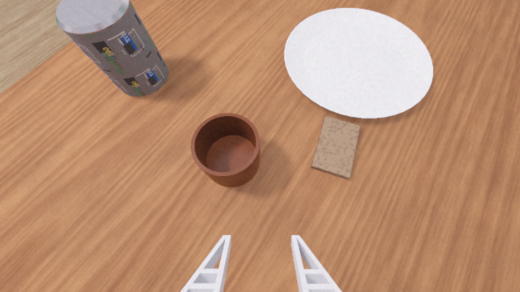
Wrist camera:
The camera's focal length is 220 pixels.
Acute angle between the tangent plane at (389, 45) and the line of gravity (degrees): 88
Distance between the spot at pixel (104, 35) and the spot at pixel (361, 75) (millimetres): 316
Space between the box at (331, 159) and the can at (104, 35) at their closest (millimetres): 229
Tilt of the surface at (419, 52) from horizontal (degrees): 24
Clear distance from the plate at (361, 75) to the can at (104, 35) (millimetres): 171
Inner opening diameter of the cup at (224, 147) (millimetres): 62
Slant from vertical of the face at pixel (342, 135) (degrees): 90
